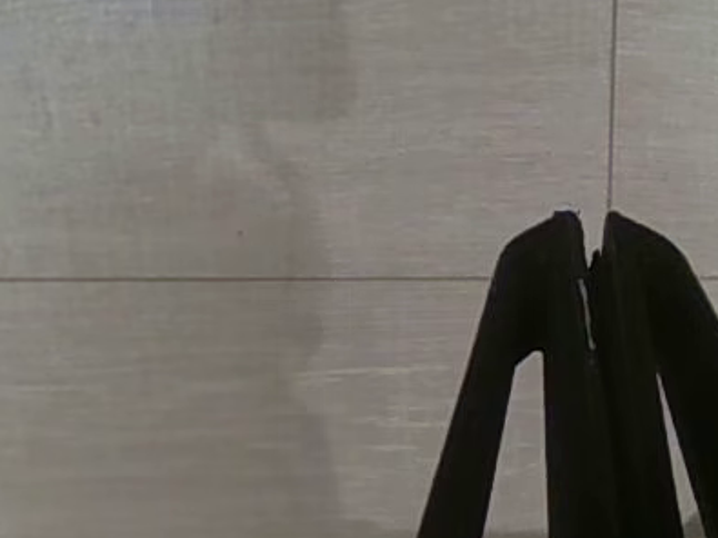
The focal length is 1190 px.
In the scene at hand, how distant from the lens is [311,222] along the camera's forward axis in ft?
1.542

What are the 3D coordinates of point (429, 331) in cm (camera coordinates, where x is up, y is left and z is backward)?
(-2.5, -3.1, -47.9)

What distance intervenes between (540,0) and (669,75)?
56mm

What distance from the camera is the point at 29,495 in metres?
0.528

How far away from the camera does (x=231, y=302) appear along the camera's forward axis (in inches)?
19.12

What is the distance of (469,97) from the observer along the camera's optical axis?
17.54 inches

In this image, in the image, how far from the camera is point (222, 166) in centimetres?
46.7

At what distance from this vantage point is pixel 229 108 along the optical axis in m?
0.459

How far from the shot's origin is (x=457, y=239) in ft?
1.524

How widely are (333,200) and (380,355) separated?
0.067m

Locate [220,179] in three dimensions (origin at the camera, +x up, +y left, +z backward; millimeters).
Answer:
(35, 51, -468)

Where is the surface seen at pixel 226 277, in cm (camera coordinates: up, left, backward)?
(-0.3, 5.1, -48.2)

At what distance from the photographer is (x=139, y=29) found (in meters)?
0.453

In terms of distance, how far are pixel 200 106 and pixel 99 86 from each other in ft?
0.128

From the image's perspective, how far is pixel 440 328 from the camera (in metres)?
0.477

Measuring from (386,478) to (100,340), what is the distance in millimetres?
132
